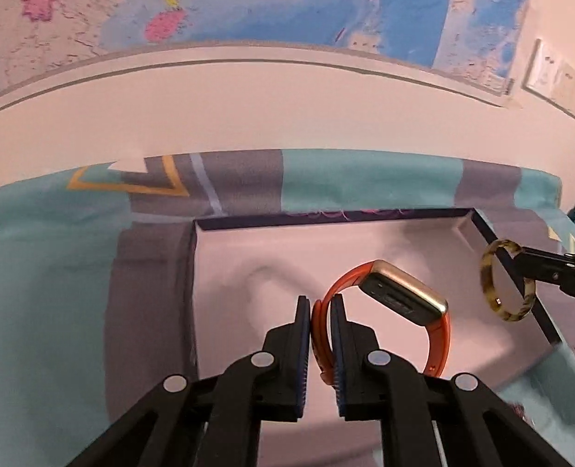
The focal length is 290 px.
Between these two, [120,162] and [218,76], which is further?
[120,162]

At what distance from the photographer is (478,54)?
0.23 metres

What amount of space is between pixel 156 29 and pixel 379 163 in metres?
0.28

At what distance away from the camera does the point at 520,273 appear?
158mm

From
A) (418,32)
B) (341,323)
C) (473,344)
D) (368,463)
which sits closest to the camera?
(341,323)

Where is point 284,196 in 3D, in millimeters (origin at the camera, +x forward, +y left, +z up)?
(312, 4, 41)

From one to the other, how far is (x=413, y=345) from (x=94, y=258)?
28.9 cm

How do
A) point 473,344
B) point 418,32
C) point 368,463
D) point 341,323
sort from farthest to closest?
1. point 418,32
2. point 473,344
3. point 368,463
4. point 341,323

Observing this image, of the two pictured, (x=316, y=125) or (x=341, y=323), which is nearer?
(x=341, y=323)

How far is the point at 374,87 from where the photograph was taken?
10.29 inches

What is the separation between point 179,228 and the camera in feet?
0.84

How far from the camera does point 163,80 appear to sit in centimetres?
21.9

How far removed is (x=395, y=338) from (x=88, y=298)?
254 millimetres

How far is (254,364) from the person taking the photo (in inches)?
2.94

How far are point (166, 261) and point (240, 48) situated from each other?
198mm

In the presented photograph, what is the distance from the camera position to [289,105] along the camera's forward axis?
263mm

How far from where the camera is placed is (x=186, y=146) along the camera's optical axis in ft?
0.89

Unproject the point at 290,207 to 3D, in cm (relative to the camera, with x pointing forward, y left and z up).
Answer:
(31.9, -0.4, 2.9)

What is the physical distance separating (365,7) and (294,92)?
0.11 metres

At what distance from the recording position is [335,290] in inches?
4.68

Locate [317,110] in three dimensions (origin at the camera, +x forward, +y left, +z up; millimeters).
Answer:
(272, -29, 127)

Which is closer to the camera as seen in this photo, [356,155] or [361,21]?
[361,21]

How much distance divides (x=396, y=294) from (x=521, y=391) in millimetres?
188
